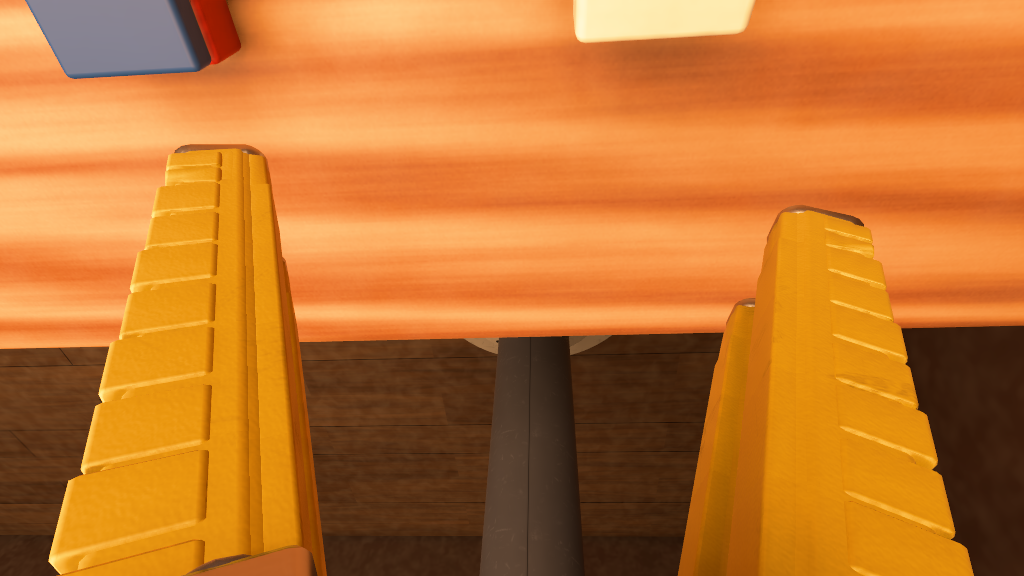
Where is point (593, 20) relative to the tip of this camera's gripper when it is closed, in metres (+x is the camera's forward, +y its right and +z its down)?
(0.046, 0.027, -0.083)

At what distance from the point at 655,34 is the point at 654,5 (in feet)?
0.036

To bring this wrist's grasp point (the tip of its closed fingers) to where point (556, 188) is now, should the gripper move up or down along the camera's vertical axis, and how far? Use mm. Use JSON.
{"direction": "up", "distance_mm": 42}

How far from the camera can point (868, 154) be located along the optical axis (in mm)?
273

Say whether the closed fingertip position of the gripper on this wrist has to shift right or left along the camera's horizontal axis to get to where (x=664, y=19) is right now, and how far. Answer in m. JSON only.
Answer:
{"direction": "right", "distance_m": 0.051}

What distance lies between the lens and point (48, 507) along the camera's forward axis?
2.162 metres

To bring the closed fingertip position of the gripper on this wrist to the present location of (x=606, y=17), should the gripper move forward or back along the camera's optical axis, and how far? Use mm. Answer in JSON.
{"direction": "forward", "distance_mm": 45}

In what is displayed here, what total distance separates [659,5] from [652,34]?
11mm

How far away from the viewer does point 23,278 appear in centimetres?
34.3

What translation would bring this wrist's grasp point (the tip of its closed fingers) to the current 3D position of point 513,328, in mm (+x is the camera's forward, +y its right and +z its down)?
(207, -1, 37)

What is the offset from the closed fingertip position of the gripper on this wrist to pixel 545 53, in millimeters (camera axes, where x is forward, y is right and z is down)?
(103, 13, -96)

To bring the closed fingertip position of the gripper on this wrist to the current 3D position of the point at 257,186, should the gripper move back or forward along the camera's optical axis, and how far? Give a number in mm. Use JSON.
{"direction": "back", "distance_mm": 31}

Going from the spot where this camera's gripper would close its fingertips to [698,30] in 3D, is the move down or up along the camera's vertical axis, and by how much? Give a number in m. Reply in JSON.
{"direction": "up", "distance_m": 0.081}

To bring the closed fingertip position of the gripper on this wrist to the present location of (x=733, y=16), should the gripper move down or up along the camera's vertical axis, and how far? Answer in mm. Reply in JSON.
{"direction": "up", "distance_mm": 84}

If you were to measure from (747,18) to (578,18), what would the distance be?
5.9cm

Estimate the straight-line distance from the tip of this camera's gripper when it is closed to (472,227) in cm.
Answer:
16.5

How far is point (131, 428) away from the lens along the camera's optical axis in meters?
0.066

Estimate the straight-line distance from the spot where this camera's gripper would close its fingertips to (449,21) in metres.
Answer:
0.147

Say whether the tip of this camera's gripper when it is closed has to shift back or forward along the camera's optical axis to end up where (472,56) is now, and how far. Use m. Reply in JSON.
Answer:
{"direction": "forward", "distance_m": 0.105}

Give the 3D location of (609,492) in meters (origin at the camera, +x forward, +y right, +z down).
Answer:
(1.955, 0.348, 0.729)
